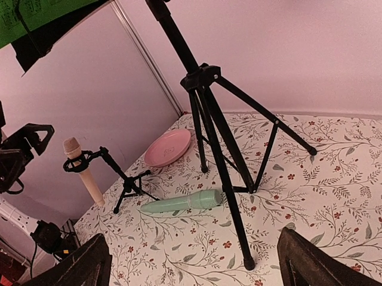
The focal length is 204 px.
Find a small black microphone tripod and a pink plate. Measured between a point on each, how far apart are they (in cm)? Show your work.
Small black microphone tripod: pixel (127, 183), depth ≈ 57.2 cm
Pink plate: pixel (168, 147), depth ≈ 76.8 cm
Gap in the image plane ≈ 14.6 cm
Depth gap = 76.8 − 57.2 = 19.6 cm
Total distance = √(gap in the image plane² + depth gap²) = √(14.6² + 19.6²) = 24.4 cm
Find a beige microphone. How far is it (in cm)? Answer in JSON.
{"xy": [83, 173], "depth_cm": 51.7}
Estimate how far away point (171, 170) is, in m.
0.65
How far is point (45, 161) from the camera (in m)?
0.64
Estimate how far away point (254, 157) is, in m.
0.51
